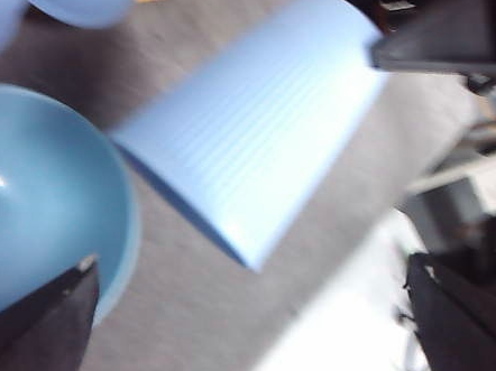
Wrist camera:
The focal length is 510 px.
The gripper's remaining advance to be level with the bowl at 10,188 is 137mm.
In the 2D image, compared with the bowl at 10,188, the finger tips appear lower.
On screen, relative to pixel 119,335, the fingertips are higher.
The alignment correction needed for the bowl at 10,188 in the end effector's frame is 127mm left and 41mm down.
